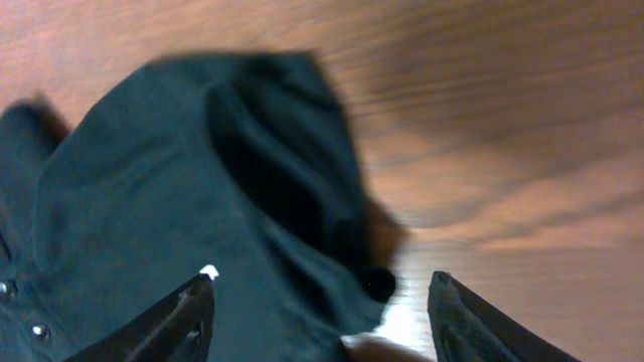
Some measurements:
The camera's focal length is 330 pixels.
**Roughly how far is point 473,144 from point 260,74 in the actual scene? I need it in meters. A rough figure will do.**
0.12 m.

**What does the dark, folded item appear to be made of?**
The dark, folded item appears to be made of fabric.

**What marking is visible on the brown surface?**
The brown surface has streaks resembling wood grain.

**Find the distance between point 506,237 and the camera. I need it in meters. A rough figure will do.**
0.17 m.

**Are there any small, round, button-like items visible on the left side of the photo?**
Yes, there are small, round, button-like items near the lower left.

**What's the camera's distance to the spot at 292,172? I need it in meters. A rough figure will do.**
0.19 m.

